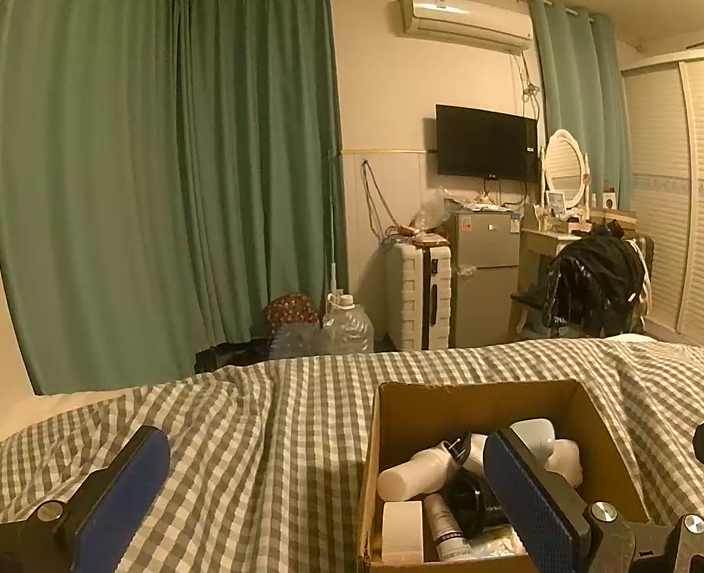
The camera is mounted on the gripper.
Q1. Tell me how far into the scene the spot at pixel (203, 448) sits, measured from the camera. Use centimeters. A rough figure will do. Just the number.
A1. 31

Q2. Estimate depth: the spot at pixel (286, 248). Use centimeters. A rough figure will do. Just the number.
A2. 232

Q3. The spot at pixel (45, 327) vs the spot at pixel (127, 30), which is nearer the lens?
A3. spot at pixel (45, 327)

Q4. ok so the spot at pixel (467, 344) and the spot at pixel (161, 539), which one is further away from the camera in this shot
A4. spot at pixel (467, 344)

